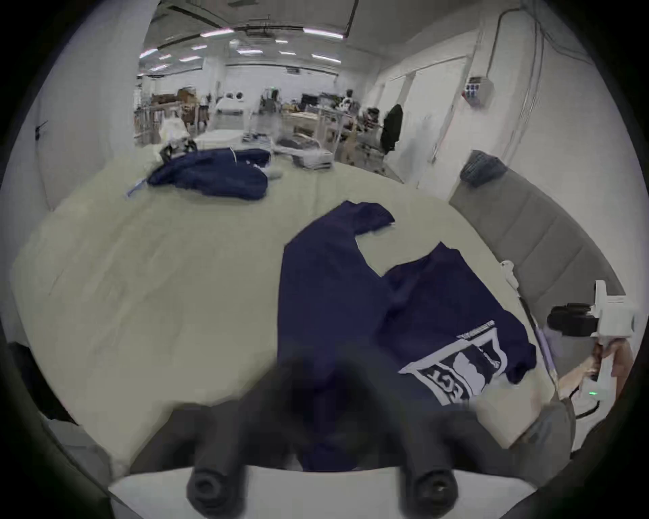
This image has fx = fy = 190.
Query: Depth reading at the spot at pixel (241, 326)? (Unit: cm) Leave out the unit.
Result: 22.2
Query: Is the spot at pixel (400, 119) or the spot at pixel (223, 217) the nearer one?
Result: spot at pixel (223, 217)
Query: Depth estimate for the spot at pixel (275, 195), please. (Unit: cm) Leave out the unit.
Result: 47.1
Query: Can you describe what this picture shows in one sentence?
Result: A crumpled navy garment with a white graphic lies on a pale covered surface in front of the grippers, with another dark blue bundle further back and a cluttered workspace in the background.
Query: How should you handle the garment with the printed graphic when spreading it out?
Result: Pinch the edges and pull gently.
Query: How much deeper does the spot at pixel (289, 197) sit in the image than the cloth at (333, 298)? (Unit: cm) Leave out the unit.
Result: 20.9
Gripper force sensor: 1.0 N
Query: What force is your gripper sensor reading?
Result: My gripper force sensor reads 1.0 N.
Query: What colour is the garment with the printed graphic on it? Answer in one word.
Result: Navy
